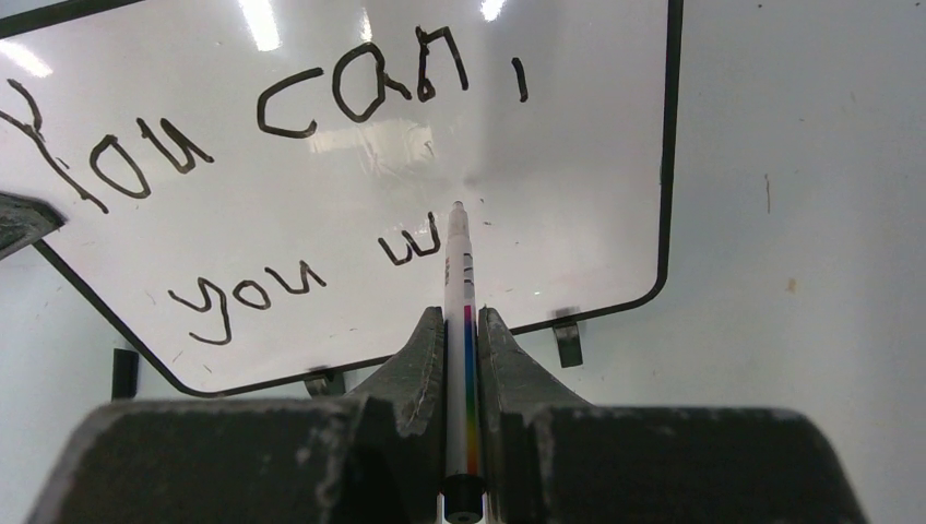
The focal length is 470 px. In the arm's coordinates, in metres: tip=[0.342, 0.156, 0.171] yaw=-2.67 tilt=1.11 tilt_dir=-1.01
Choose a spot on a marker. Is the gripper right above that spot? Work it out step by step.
Marker: pixel (464, 485)
Where the gripper would land: (465, 318)
Offset right in the picture ≈ 0.010 m
Offset up in the picture ≈ -0.036 m
Picture right, in the arm's axes = (cos(yaw), sin(yaw)) = (cos(-2.67), sin(-2.67)) = (-0.891, -0.454)
Picture up, in the arm's axes = (-sin(yaw), cos(yaw)) = (0.454, -0.891)
Move = offset right × picture right + offset up × picture up = 0.010 × (-0.891, -0.454) + (-0.036) × (0.454, -0.891) = (-0.025, 0.028) m
New position = tip + move = (0.342, 0.156) + (-0.025, 0.028) = (0.317, 0.184) m
Length of the move = √((-0.025)² + 0.028²) = 0.038 m
Lined up (within 0.02 m)? 0.038 ≥ 0.02, so no
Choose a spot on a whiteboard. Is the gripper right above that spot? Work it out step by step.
Whiteboard: pixel (355, 114)
Where the gripper would land: (465, 318)
Offset right in the picture ≈ -0.046 m
Offset up in the picture ≈ 0.083 m
Picture right, in the arm's axes = (cos(yaw), sin(yaw)) = (cos(-2.67), sin(-2.67)) = (-0.891, -0.454)
Picture up, in the arm's axes = (-sin(yaw), cos(yaw)) = (0.454, -0.891)
Move = offset right × picture right + offset up × picture up = -0.046 × (-0.891, -0.454) + 0.083 × (0.454, -0.891) = (0.079, -0.053) m
New position = tip + move = (0.342, 0.156) + (0.079, -0.053) = (0.421, 0.103) m
Length of the move = √(0.079² + (-0.053)²) = 0.095 m
Lined up (within 0.02 m)? 0.095 ≥ 0.02, so no
